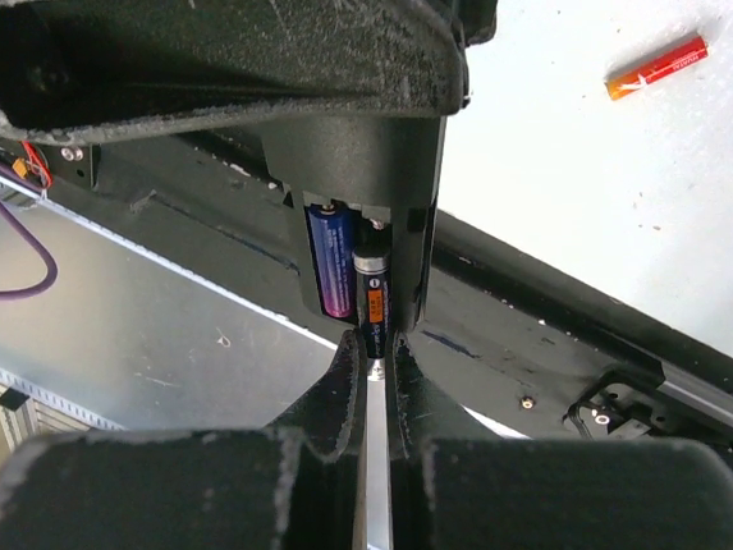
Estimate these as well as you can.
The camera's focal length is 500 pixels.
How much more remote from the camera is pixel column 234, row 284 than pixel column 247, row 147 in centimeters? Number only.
7.0

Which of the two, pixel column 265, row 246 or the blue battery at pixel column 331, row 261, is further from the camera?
pixel column 265, row 246

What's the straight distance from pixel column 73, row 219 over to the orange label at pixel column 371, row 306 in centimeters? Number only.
39.5

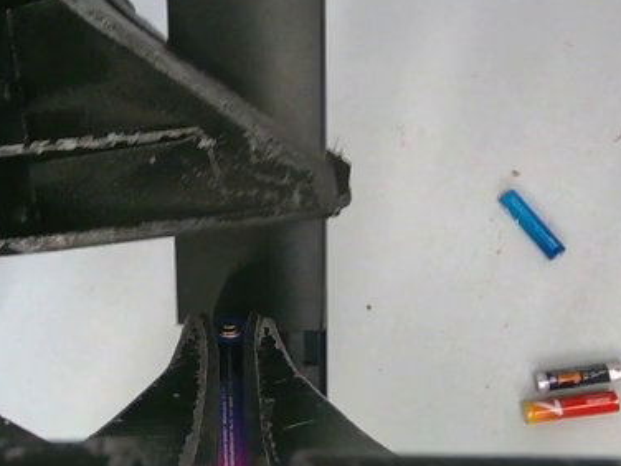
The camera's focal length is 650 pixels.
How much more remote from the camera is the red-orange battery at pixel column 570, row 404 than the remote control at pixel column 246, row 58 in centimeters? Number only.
17.6

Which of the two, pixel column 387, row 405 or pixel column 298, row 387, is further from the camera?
pixel column 387, row 405

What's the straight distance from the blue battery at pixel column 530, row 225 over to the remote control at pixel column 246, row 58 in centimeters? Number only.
24.9

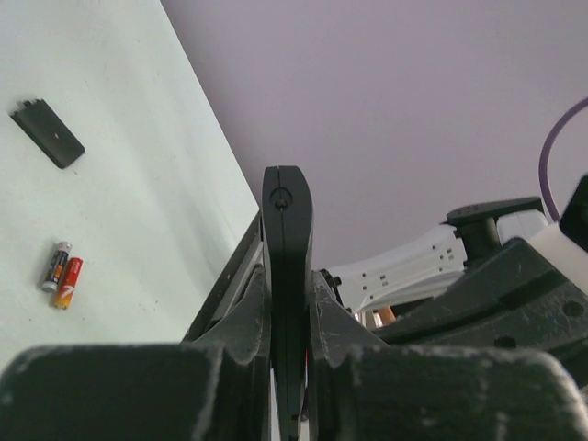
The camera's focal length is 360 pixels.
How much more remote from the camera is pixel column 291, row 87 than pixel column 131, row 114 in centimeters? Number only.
25.7

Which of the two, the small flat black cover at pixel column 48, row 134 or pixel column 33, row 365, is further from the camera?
small flat black cover at pixel column 48, row 134

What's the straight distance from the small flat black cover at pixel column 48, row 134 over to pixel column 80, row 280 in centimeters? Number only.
13.2

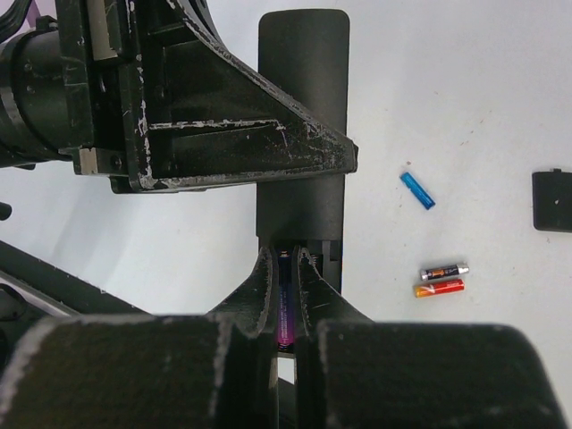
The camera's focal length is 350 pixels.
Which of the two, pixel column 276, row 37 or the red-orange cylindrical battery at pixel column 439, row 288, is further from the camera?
red-orange cylindrical battery at pixel column 439, row 288

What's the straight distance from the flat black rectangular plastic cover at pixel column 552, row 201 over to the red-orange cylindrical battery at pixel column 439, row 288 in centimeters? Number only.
13.1

